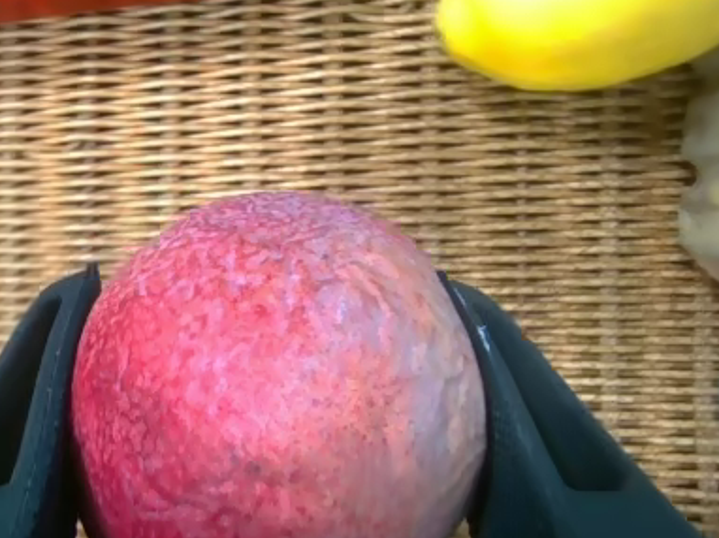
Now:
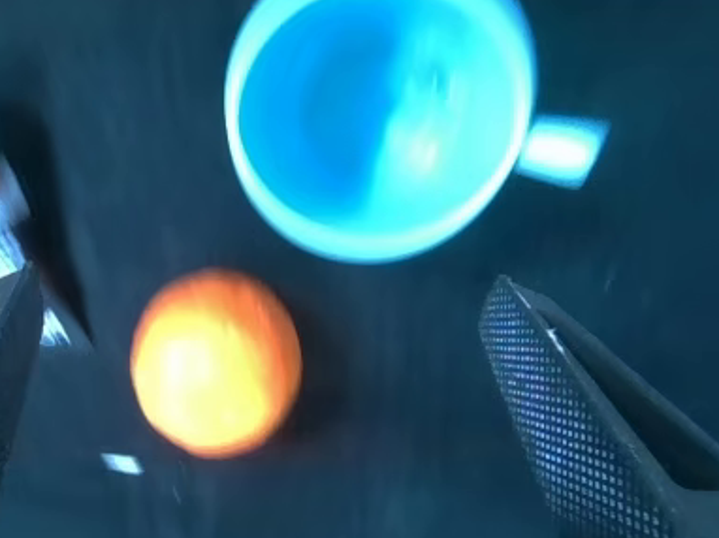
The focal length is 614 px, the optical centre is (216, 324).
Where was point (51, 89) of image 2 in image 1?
out of view
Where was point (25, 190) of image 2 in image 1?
out of view
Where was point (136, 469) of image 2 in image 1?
out of view
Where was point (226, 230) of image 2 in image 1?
out of view
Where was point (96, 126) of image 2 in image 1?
out of view
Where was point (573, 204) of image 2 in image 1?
out of view
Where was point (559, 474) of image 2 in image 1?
on the gripper
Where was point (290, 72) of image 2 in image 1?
out of view
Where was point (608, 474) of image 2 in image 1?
on the gripper
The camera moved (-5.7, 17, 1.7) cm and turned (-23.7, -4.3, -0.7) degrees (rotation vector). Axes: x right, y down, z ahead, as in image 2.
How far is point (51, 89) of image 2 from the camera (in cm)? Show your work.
Same point in image 1: out of view, so can't triangulate
Estimated depth ≈ 27.5 cm
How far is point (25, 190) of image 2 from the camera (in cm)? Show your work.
Same point in image 1: out of view, so can't triangulate
Estimated depth ≈ 28.6 cm
